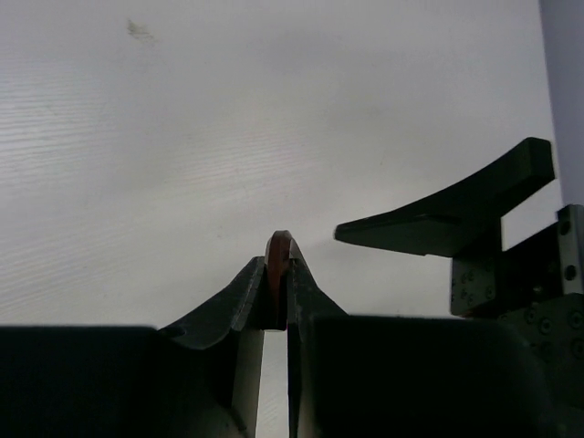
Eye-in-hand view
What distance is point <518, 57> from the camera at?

About 52.8 cm.

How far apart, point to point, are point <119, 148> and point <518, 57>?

About 57.3 cm, straight-line.

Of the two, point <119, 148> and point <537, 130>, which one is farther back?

Point <537, 130> is the farther one.

